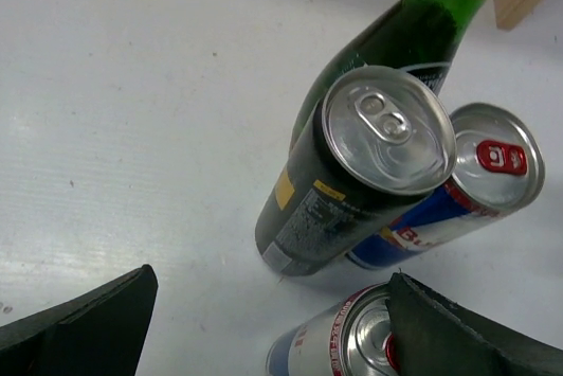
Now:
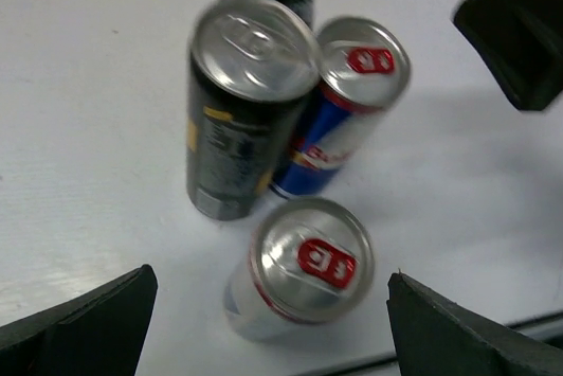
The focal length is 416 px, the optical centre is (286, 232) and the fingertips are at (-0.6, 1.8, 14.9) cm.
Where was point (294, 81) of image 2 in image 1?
[421, 174]
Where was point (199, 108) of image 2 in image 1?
[307, 175]
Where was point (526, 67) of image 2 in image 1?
out of view
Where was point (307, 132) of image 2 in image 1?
[406, 214]
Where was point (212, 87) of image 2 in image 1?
[332, 162]
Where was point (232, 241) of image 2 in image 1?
[289, 297]
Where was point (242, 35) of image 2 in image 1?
[377, 112]
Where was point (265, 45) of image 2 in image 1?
[399, 127]
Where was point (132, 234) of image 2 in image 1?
[190, 268]
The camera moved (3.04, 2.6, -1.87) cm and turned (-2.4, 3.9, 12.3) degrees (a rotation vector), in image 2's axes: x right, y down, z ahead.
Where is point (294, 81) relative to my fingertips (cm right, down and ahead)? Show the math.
Match in image 1: (421, 174)
Lens distortion: small
With the camera's turn undone = (421, 174) rotated by (2.4, -3.9, -12.3) degrees = (374, 133)
Parallax in x = 374 - 294 = 80 px
Pixels from centre = 374 - 286 = 88 px
Depth = (focal length * move right - pixels from centre * move ahead) / parallax = (416 * 3.04 - 88 * (-1.87)) / 80 = (1264.64 - (-164.56)) / 80 = 1429.2 / 80 = 17.9 cm
Right of the camera = (x - centre x) * depth / focal length = (294 - 286) * 17.9 / 416 = 0.3 cm
Down from the camera = (y - centre y) * depth / focal length = (81 - 232) * 17.9 / 416 = -6.5 cm
Offset = (right, down, depth) - fingertips = (0.3, -6.5, 17.9) - (-0.6, 1.8, 14.9) = (0.9, -8.3, 3.0) cm
Between the fingers? no
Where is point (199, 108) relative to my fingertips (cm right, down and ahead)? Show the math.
Match in image 1: (307, 175)
Lens distortion: small
With the camera's turn undone = (307, 175) rotated by (2.4, -3.9, -12.3) degrees = (264, 157)
Parallax in x = 264 - 199 = 65 px
Pixels from centre = 264 - 286 = -22 px
Depth = (focal length * move right - pixels from centre * move ahead) / parallax = (416 * 3.04 - (-22) * (-1.87)) / 65 = (1264.64 - 41.14) / 65 = 1223.5 / 65 = 18.8 cm
Right of the camera = (x - centre x) * depth / focal length = (199 - 286) * 18.8 / 416 = -3.9 cm
Down from the camera = (y - centre y) * depth / focal length = (108 - 232) * 18.8 / 416 = -5.6 cm
Offset = (right, down, depth) - fingertips = (-3.9, -5.6, 18.8) - (-0.6, 1.8, 14.9) = (-3.3, -7.4, 3.9) cm
Between the fingers? no
